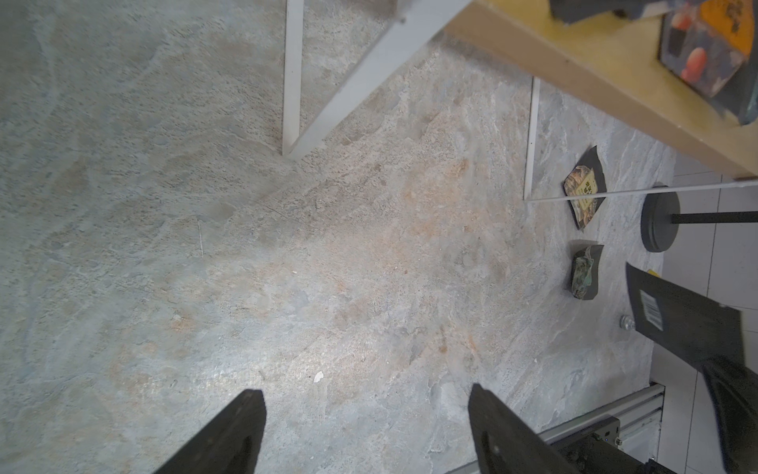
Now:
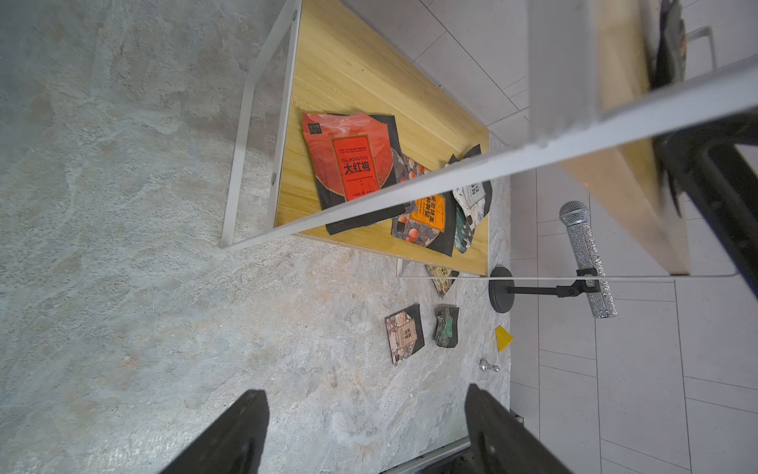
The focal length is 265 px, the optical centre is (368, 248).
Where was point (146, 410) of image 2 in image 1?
[213, 384]
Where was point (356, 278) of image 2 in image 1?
[470, 204]
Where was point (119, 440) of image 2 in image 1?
[186, 421]
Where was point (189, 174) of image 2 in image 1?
[222, 31]
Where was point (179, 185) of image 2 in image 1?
[209, 49]
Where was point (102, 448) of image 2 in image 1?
[167, 430]
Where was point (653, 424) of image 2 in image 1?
out of view
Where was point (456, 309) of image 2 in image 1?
[599, 248]
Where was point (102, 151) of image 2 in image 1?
out of view
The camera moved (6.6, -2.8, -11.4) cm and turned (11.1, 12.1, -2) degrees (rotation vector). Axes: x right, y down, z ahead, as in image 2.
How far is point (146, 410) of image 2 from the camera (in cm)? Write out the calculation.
Same point in image 1: (213, 384)
Lens distortion: small, but non-square pixels can throw off triangulation
Estimated depth ~ 25.3 cm
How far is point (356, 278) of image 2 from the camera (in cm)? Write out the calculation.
Same point in image 1: (470, 204)
Lens distortion: small
With the camera's turn undone = (470, 204) rotated by (-11.1, -12.1, 2) degrees = (409, 259)
Parallax in x = 409 - 356 = 53 px
Pixels from centre = 409 - 368 = 41 px
Depth = (focal length * move right - pixels from centre * move ahead) / parallax = (265 * 6.6 - 41 * (-11.4)) / 53 = (1749 - (-467.4)) / 53 = 2216.4 / 53 = 41.8 cm
